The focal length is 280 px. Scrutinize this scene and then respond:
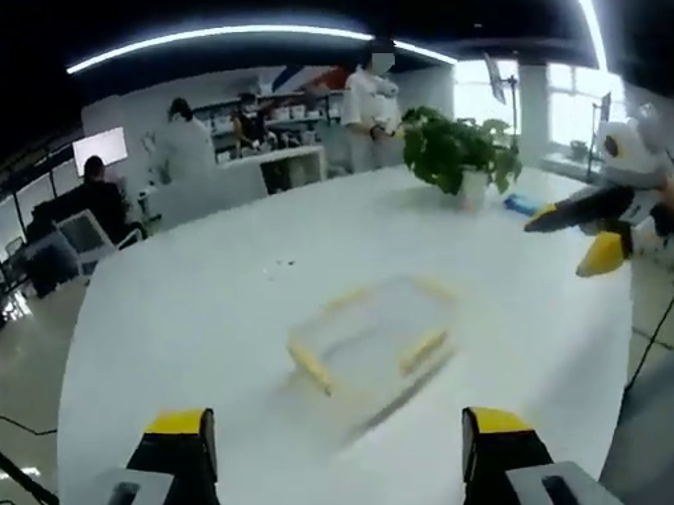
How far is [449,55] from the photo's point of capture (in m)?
4.144

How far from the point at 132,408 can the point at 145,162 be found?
185.32 inches

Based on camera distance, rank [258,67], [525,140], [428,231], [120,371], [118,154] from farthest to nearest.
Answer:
[258,67] → [525,140] → [118,154] → [428,231] → [120,371]

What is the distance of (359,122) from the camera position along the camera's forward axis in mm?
1509

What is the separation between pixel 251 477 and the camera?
0.611ft

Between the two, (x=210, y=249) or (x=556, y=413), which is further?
(x=210, y=249)

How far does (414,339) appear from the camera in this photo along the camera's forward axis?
0.337m

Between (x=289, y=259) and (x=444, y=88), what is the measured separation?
18.703ft

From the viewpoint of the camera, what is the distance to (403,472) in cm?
18.4

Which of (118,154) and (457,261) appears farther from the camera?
(118,154)

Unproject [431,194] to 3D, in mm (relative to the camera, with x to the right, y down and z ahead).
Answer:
(334, -211, 955)

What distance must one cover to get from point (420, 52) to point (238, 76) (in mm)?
3331

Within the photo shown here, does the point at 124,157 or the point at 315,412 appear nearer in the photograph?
the point at 315,412

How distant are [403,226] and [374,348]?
0.421 m

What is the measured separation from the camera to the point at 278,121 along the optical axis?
15.638 feet

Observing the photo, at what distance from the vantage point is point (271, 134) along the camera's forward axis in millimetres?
4227

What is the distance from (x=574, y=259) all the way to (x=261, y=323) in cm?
65.5

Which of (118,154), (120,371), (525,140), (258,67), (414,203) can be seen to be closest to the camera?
(120,371)

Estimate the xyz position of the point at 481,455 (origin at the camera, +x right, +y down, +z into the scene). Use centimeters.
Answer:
(4.6, 6.2, 6.3)

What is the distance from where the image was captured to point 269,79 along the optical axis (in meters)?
4.482

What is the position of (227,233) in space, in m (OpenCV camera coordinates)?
(-0.319, -0.061, 0.787)

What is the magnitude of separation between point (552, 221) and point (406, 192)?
0.792 metres

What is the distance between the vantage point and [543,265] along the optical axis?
462mm
